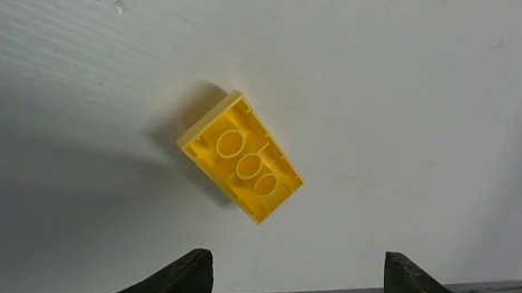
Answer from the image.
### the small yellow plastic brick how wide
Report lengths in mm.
Measured across, the small yellow plastic brick comes to 31 millimeters.

